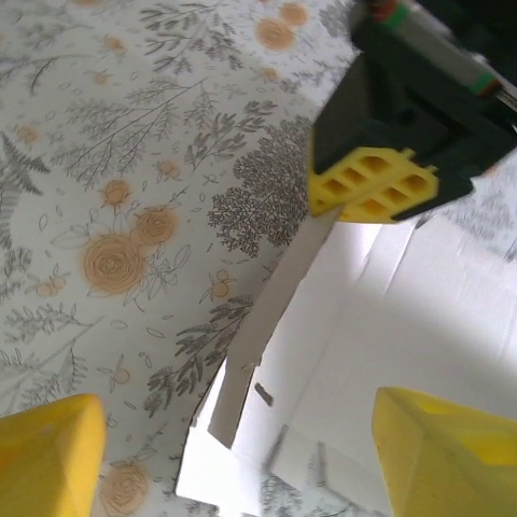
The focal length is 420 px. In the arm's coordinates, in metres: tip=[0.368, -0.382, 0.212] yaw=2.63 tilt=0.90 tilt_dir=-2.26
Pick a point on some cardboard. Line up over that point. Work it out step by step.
Cardboard: pixel (407, 306)
Spot straight below the gripper: (174, 437)
Error right in the image: about 0.181 m
Error up in the image: about 0.096 m
Image right, in the arm's axes = (cos(yaw), sin(yaw)) = (cos(2.63), sin(2.63)) = (-0.872, 0.490)
Image up, in the arm's axes = (-sin(yaw), cos(yaw)) = (-0.490, -0.872)
Move = error right * image right + error up * image up = 0.181 * (-0.872, 0.490) + 0.096 * (-0.490, -0.872) = (-0.205, 0.005) m
Goal = tip + move = (0.368, -0.382) + (-0.205, 0.005) = (0.163, -0.377) m
Distance to move = sqrt((-0.205)^2 + 0.005^2) = 0.205 m
Lined up before moving (within 0.02 m)? 0.205 >= 0.02, so no
